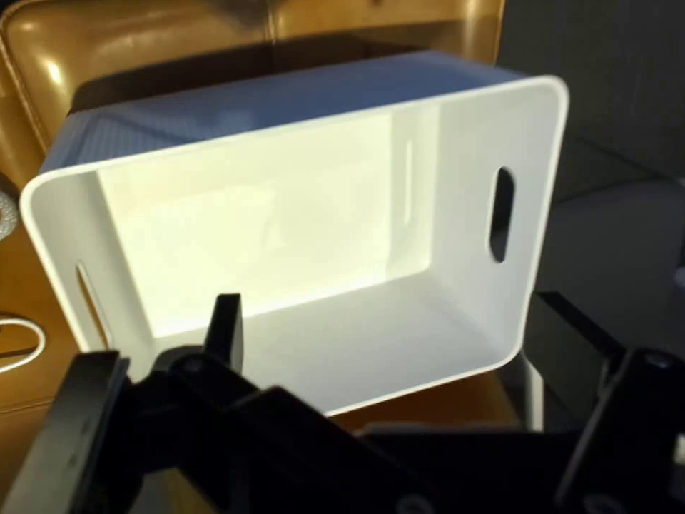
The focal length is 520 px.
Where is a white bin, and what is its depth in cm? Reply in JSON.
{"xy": [288, 188], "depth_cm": 52.8}
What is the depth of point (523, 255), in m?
0.451
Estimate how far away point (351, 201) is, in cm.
54.9
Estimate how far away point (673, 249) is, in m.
1.105
